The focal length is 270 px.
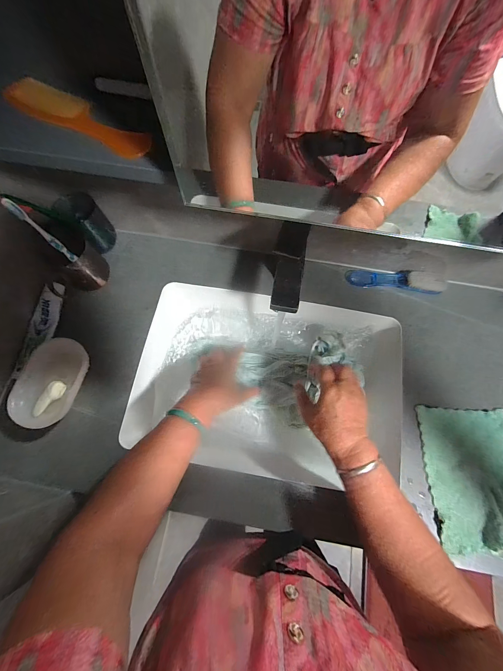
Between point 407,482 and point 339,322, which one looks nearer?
point 407,482

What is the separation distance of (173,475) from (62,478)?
9.15 inches

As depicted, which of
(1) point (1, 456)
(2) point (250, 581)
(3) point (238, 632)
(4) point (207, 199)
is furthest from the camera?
(4) point (207, 199)

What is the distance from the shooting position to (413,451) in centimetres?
45.8

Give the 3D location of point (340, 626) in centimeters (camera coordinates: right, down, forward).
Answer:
(8.4, 27.5, 25.1)

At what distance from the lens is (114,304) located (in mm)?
556

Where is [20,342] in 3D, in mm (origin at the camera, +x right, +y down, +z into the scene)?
(-460, 13, 529)

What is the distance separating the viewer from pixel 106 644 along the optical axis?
20.4 centimetres

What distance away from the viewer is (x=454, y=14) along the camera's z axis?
1.227ft

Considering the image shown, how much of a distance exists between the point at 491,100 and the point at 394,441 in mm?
1858

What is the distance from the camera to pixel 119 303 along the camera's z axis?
0.56 metres

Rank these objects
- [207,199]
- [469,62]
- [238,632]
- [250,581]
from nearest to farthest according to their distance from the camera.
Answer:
[238,632], [250,581], [469,62], [207,199]

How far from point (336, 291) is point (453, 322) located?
23.7 centimetres

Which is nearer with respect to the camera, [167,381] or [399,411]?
[399,411]

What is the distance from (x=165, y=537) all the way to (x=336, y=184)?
1403mm

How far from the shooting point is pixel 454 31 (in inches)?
15.33

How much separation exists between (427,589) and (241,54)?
794 millimetres

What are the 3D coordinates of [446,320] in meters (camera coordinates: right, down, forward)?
(0.394, -0.030, 0.535)

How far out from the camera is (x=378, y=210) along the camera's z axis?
50.5 centimetres

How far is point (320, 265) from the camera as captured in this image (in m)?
0.57

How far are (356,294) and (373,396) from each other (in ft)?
0.71

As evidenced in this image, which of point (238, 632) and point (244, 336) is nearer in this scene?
point (238, 632)

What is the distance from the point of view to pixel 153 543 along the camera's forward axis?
1.07m
